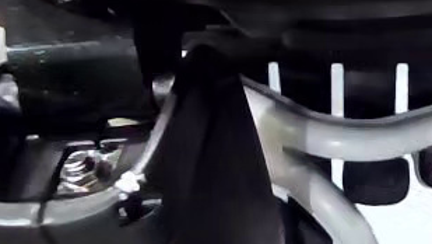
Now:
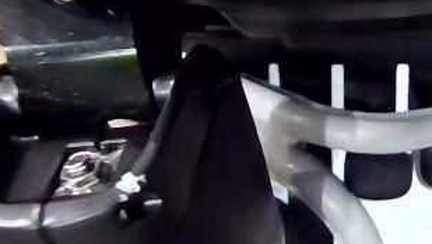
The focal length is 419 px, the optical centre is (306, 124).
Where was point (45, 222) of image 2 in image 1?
on the gripper
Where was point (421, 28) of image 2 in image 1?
on the gripper
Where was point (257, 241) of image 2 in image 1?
on the gripper
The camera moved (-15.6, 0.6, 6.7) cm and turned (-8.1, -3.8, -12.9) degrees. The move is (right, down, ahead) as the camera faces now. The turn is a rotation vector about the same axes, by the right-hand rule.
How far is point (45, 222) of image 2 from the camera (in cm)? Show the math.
Same point in image 1: it moves with the camera, so can't triangulate
Depth ~ 4.6 cm
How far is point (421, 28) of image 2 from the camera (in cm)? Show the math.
Same point in image 1: it moves with the camera, so can't triangulate
Depth ~ 6.9 cm
